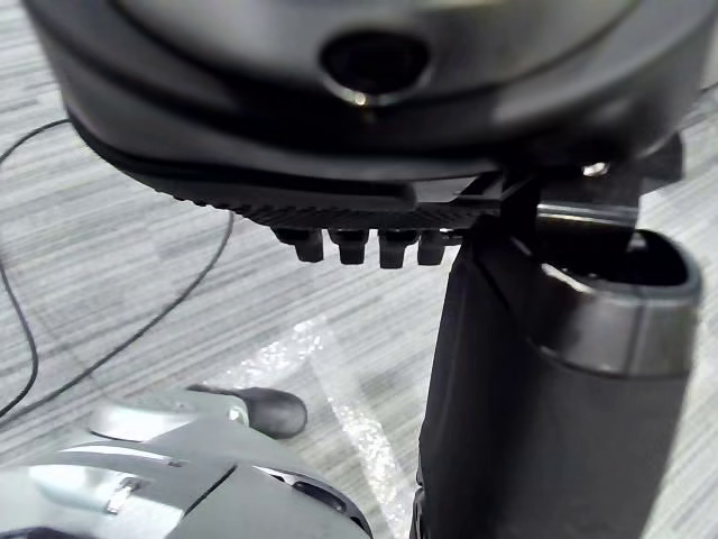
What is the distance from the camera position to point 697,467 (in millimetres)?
669

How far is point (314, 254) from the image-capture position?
0.416 feet

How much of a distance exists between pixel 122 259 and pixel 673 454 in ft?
3.59

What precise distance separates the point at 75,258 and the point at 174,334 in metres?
0.20

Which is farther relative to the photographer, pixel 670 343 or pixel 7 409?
pixel 7 409

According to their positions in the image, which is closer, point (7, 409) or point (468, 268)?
point (468, 268)

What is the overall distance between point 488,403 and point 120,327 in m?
0.63

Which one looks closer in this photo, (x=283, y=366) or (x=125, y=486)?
(x=125, y=486)

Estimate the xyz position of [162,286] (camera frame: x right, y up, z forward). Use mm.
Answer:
(-347, 4, 548)

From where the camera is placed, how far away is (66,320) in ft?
1.68

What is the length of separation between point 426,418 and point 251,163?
68 mm

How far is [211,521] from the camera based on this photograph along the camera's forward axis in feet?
0.50

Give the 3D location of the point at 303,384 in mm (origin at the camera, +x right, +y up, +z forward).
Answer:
(-117, -159, 557)

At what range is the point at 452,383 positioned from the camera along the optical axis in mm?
64

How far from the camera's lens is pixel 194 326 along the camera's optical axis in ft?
1.78

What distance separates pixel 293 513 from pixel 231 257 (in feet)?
1.58

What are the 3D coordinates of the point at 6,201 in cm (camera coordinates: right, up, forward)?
(-60.7, 14.5, 53.8)

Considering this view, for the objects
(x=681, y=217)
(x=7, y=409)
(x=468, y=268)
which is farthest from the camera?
(x=681, y=217)

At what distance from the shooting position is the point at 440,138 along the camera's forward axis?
50mm

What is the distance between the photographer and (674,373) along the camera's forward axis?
0.131 ft

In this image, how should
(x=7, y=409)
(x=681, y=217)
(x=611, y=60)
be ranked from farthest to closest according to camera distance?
(x=681, y=217) → (x=7, y=409) → (x=611, y=60)

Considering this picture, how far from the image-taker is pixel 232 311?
0.56 m

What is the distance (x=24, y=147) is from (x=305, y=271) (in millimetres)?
527
